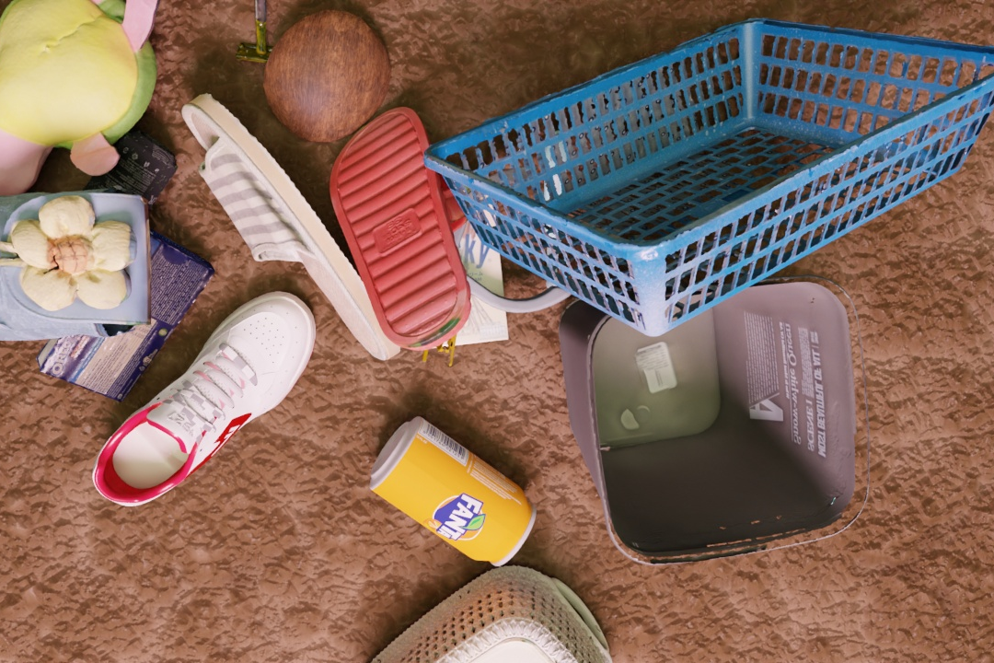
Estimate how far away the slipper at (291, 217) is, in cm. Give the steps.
Edges: (197, 96), (382, 359)
True size across the line of sight ≈ 27.4 cm
Size in the image = √((382 - 197)² + (359 - 96)²) = 322 px
Focal length ≈ 840 px
Distance = focal length · true size / size in the image = 840 · 27.4 / 322 = 71.5 cm
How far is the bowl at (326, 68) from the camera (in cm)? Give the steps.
Edges: (326, 10), (326, 142)
True size across the line of sight ≈ 11.4 cm
Size in the image = 142 - 10 = 132 px
Distance = focal length · true size / size in the image = 840 · 11.4 / 132 = 72.5 cm
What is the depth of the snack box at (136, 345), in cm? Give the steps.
Edges: (179, 245), (76, 385)
True size across the line of sight ≈ 15.2 cm
Size in the image = √((179 - 76)² + (385 - 245)²) = 174 px
Distance = focal length · true size / size in the image = 840 · 15.2 / 174 = 73.4 cm
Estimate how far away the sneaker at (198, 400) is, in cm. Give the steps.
Edges: (110, 500), (305, 304)
True size across the line of sight ≈ 24.0 cm
Size in the image = √((305 - 110)² + (500 - 304)²) = 276 px
Distance = focal length · true size / size in the image = 840 · 24.0 / 276 = 73.0 cm
